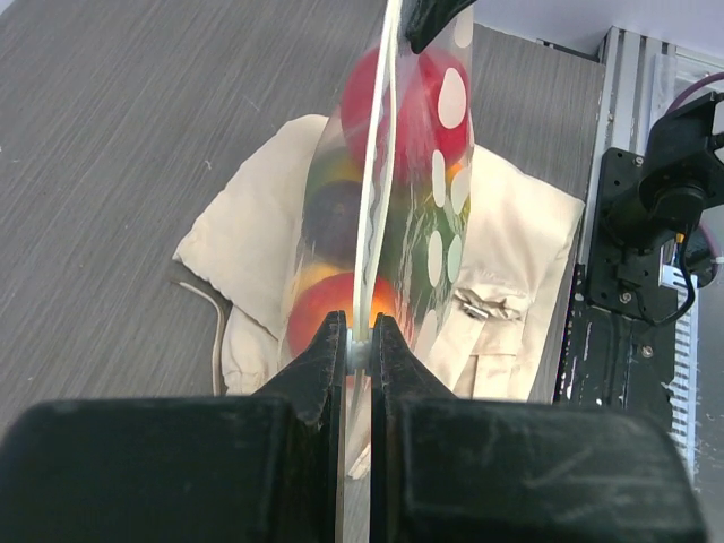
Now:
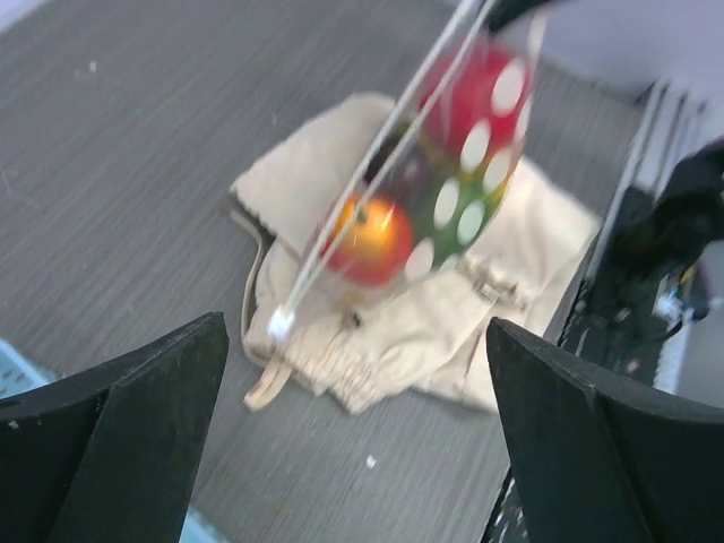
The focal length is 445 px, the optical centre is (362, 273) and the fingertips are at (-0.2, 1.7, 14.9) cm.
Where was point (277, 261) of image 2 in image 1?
[239, 330]
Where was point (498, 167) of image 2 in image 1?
[460, 183]
